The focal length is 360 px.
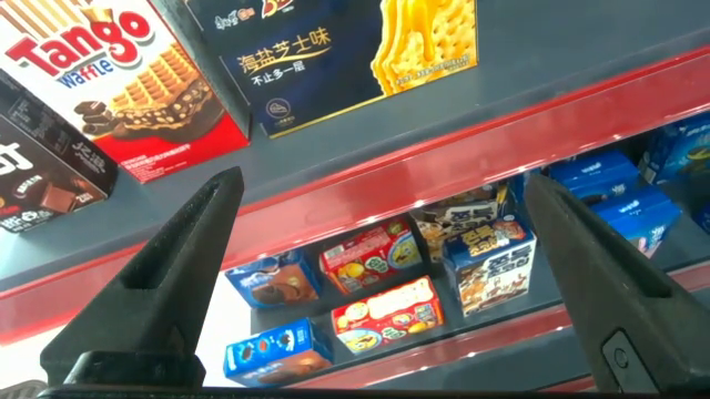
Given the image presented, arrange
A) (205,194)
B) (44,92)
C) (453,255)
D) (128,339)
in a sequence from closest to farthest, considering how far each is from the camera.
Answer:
(128,339) → (205,194) → (44,92) → (453,255)

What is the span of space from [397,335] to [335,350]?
101mm

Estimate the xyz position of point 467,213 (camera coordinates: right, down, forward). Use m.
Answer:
(0.154, 0.013, 0.490)

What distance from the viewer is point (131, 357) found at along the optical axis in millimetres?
68

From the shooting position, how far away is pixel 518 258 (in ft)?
1.490

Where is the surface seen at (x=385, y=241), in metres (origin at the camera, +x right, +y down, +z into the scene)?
(0.049, 0.057, 0.563)

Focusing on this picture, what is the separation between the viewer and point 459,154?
22.3 cm

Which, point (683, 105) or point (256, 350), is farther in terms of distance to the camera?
point (256, 350)

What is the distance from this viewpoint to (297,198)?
9.11 inches

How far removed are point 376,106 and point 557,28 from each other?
136 mm

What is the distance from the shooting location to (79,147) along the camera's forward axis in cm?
27.2

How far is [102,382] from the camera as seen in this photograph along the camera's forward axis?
0.209 ft

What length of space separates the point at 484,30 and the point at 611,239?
0.223 m

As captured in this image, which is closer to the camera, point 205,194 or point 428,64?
point 205,194

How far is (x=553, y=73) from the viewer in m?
0.221

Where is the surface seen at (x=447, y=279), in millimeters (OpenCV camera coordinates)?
(146, 118, 561)

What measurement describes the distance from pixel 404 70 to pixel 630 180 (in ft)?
1.318

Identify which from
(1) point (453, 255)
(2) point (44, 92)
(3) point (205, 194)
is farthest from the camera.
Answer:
(1) point (453, 255)

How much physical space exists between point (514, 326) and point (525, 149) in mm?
395

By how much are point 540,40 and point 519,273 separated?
0.329 meters

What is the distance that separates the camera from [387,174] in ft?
0.741

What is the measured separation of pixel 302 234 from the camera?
0.244 meters

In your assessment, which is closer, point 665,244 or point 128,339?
point 128,339
